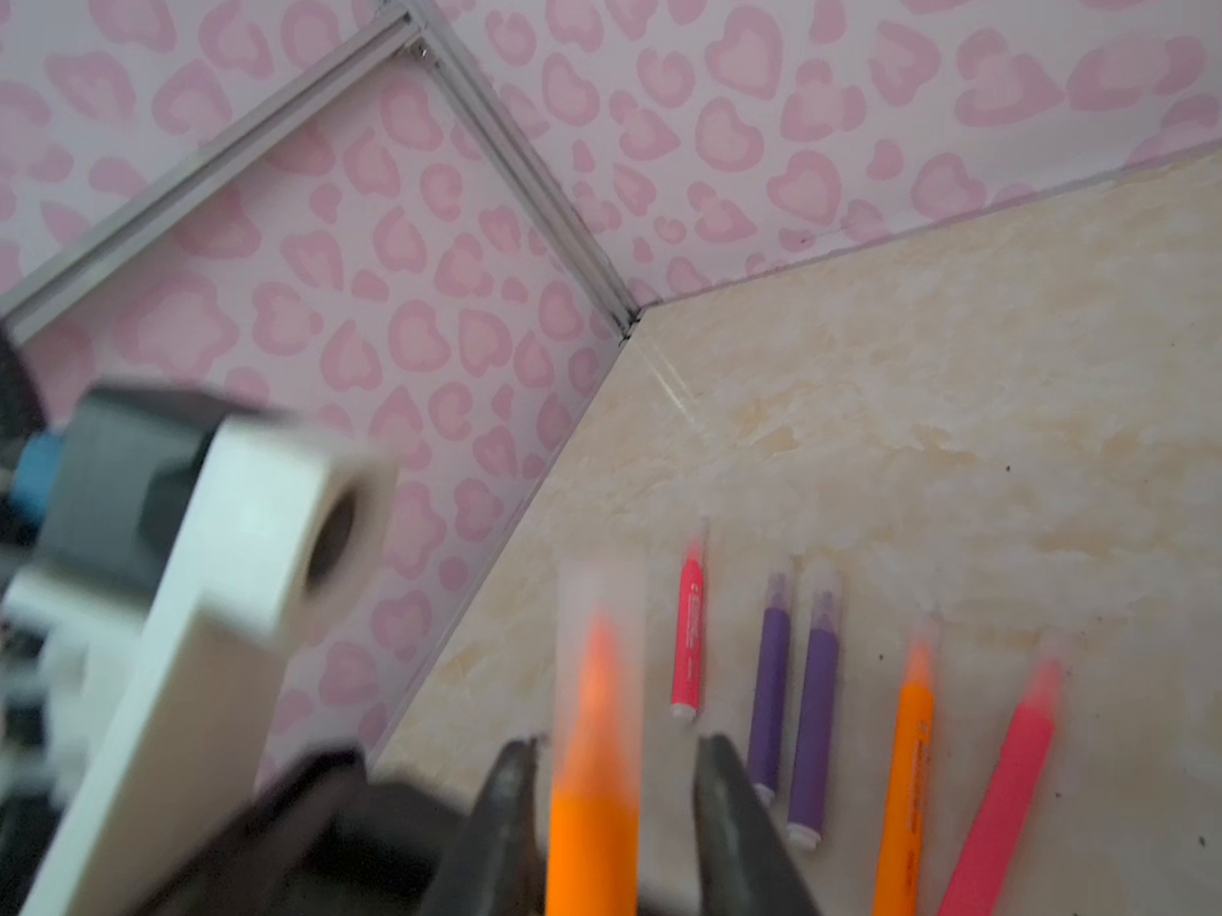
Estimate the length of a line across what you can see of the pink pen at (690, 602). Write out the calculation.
Real span ≈ 12.2 cm
Opposite edges: (685, 722), (694, 538)
Apparent span = √((694 - 685)² + (722 - 538)²) = 184 px
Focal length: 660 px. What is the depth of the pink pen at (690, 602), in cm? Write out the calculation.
Distance from the camera = focal length · real span / apparent span = 660 · 12.2 / 184 = 43.8 cm
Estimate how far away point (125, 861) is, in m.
0.10
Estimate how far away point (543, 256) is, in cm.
81.5
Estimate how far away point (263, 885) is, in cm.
11.7
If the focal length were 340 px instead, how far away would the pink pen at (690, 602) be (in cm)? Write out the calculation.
Distance from the camera = focal length · real span / apparent span = 340 · 12.2 / 184 = 22.5 cm
